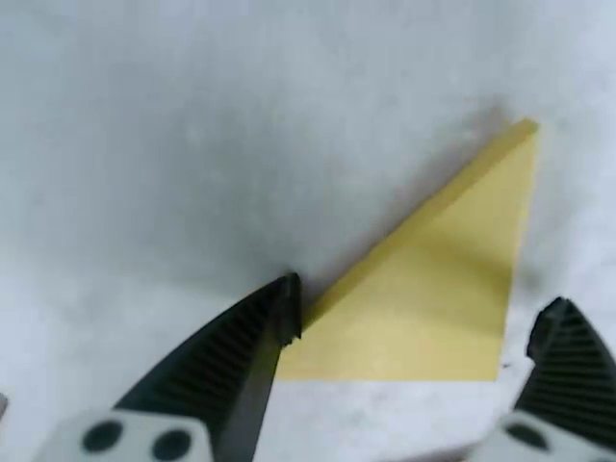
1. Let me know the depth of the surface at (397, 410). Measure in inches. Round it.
Roughly 6 inches
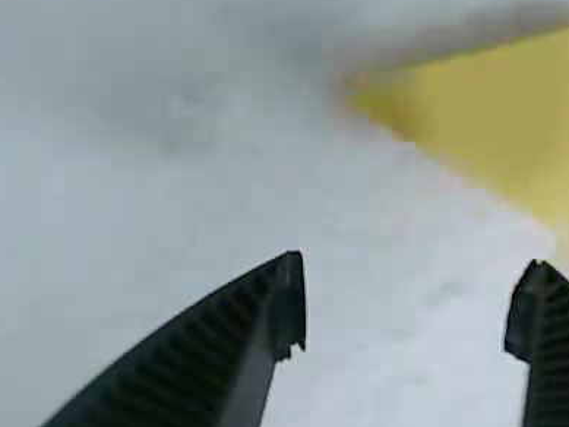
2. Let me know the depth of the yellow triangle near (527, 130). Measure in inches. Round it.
Roughly 7 inches
